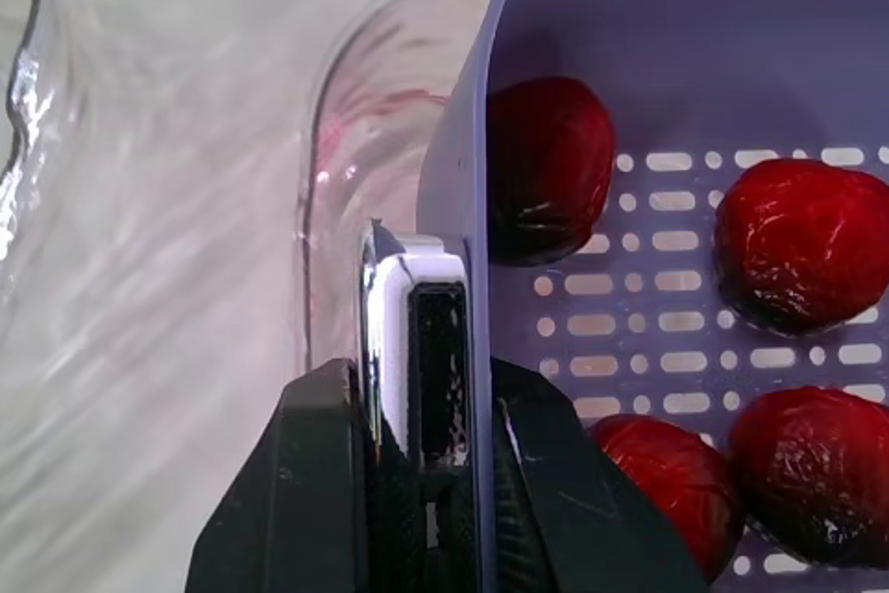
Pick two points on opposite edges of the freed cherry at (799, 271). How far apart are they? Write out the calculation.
Physical size ≈ 3.0 cm
Opposite edges: (785, 330), (825, 165)
Size in the image = √((825 − 785)² + (330 − 165)²) = 170 px
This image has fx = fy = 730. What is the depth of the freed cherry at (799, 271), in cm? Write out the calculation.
Depth = focal length × physical size ÷ size in the image = 730 × 3.0 ÷ 170 = 12.9 cm
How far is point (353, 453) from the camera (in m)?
0.07
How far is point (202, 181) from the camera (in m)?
0.20
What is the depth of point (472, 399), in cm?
7.0
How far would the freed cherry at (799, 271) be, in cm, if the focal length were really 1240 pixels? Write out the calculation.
Depth = focal length × physical size ÷ size in the image = 1240 × 3.0 ÷ 170 = 21.9 cm
